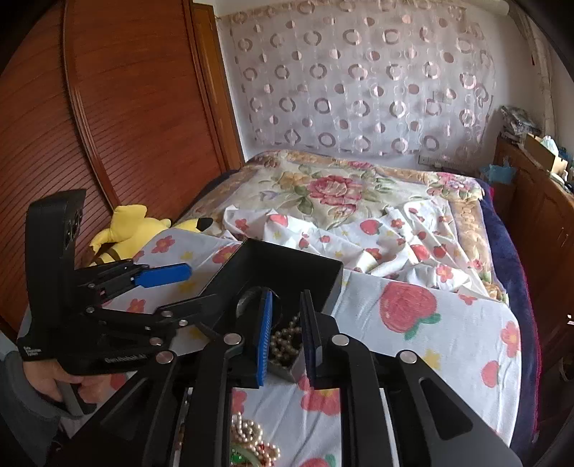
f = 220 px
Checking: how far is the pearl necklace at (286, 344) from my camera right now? Close to 21.1 cm.
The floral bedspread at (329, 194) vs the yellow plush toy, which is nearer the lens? Pretty sure it's the yellow plush toy.
